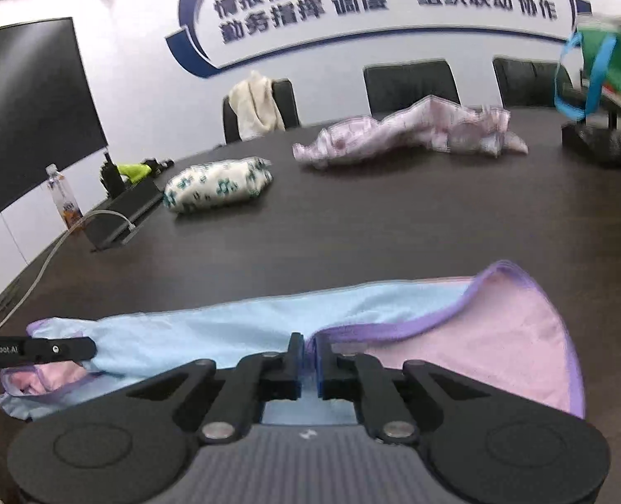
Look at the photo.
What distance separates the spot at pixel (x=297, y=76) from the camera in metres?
2.26 m.
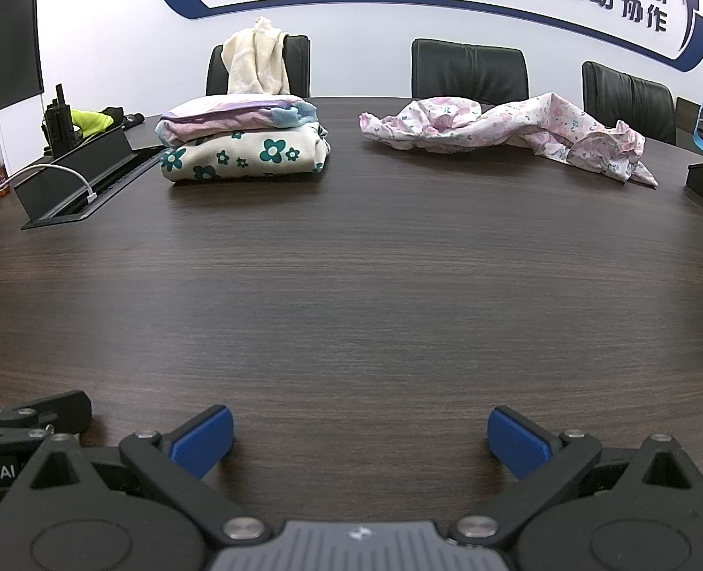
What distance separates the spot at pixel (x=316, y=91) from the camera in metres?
2.32 m.
